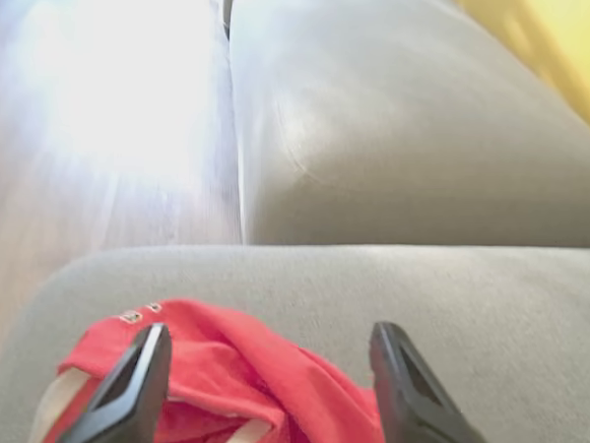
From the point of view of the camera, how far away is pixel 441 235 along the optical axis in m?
0.653

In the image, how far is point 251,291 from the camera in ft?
1.426

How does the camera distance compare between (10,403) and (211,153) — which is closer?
(10,403)

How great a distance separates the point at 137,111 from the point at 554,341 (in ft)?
3.956

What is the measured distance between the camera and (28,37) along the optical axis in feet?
5.397

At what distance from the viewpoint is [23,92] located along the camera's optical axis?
1.363 m

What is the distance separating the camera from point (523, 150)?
727 millimetres

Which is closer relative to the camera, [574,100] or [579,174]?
[579,174]

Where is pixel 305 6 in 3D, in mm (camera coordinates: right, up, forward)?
(19, 440, 1072)

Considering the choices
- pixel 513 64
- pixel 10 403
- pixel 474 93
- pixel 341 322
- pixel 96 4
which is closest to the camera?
pixel 10 403

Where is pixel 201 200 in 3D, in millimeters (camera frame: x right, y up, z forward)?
(-205, 44, 1100)

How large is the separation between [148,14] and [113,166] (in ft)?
3.367

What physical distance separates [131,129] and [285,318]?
1.021m

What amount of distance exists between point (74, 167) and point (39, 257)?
0.301m

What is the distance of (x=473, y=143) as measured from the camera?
2.343 feet

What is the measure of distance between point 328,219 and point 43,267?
1.836 ft

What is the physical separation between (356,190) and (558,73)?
57.4cm

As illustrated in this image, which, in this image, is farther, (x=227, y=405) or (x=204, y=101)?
(x=204, y=101)

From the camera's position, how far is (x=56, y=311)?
407 mm

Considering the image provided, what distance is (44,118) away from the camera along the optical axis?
4.188ft

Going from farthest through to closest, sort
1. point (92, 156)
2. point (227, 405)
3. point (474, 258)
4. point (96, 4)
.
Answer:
point (96, 4)
point (92, 156)
point (474, 258)
point (227, 405)

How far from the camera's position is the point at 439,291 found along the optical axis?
461mm

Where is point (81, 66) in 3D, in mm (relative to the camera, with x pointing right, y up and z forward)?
(-650, 470, 1529)
